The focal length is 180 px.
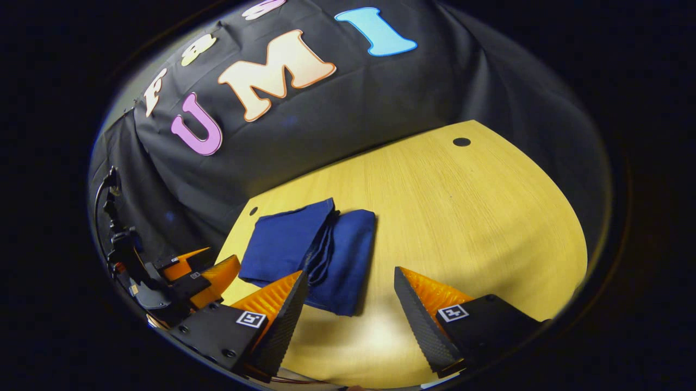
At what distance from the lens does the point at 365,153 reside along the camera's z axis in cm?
60.8

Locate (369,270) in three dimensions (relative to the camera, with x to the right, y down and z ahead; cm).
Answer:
(3.9, 15.1, 30.1)

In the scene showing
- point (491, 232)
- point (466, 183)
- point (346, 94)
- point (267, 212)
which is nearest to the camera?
point (491, 232)

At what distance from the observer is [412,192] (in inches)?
15.13

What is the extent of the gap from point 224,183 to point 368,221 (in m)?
0.785

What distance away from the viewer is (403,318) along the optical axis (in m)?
0.204

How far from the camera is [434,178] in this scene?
0.381 meters

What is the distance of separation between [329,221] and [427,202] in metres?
0.215

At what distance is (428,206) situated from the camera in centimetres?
33.8

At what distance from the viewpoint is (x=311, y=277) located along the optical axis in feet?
0.899

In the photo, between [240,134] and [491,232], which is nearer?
[491,232]

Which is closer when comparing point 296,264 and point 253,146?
point 296,264

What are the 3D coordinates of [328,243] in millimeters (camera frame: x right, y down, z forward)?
(-39, 95, 322)

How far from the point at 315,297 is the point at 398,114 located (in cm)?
60.7

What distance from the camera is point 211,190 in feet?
2.489

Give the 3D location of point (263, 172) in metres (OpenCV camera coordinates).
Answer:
(-0.376, -0.135, 0.694)

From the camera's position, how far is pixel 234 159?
2.034 ft

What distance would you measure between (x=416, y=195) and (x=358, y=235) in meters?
0.169

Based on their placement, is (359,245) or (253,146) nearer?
(359,245)

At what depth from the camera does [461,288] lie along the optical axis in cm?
19.4

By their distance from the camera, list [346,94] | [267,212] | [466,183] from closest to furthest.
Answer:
[466,183] < [346,94] < [267,212]

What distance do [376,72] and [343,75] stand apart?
0.098 metres

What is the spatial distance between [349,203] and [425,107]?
17.29 inches
